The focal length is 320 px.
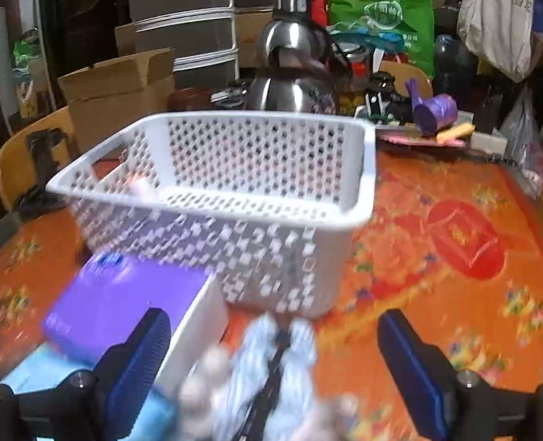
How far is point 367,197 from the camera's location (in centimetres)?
21.6

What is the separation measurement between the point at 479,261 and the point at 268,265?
0.270 m

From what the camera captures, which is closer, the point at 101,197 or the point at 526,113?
the point at 101,197

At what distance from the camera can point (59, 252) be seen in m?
0.377

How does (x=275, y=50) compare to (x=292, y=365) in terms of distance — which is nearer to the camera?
(x=292, y=365)

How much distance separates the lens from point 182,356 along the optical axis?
193mm

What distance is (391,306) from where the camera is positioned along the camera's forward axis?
0.949 feet

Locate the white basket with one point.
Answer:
(226, 202)

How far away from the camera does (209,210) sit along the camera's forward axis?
0.695ft

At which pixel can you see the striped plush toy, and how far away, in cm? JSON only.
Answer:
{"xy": [293, 397], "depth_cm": 17.5}

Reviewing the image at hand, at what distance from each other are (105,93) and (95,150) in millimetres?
263

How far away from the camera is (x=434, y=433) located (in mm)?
60

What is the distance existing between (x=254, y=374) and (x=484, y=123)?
0.695 meters

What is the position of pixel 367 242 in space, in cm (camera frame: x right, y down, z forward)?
(11.4, 2.6, 36.8)

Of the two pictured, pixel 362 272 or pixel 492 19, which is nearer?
pixel 362 272

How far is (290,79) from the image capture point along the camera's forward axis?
473 mm

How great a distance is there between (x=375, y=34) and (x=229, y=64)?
57.7 cm

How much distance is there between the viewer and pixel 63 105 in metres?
0.895

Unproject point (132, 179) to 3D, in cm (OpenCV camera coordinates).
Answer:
(-18.8, -5.5, 40.1)
